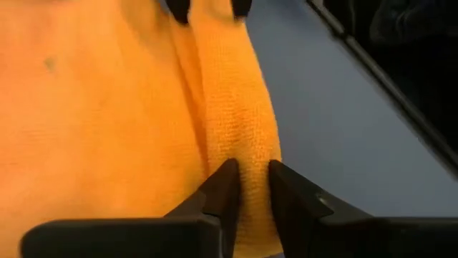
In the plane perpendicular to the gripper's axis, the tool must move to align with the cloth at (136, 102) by 63 millimetres to the left and 26 millimetres up.
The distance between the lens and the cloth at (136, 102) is 130 millimetres.
